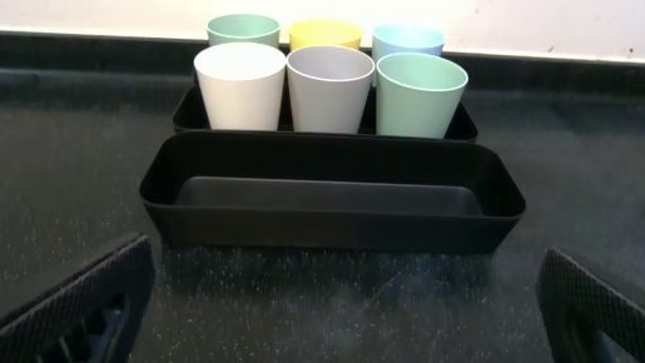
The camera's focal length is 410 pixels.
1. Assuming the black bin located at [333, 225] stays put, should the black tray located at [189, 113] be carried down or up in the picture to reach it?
down
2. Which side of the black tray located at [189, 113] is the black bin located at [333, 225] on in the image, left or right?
right
